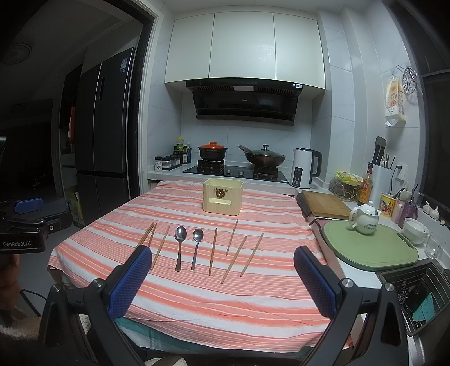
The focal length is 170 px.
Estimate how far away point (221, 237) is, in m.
0.570
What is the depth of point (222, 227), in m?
0.633
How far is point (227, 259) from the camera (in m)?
0.465
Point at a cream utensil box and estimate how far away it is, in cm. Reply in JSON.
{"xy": [222, 194], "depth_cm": 72.0}
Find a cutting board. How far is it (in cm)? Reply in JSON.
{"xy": [324, 205], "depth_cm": 68.5}
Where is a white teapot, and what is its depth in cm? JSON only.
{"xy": [368, 215], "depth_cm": 41.5}
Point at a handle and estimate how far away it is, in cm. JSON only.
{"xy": [353, 224], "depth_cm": 46.0}
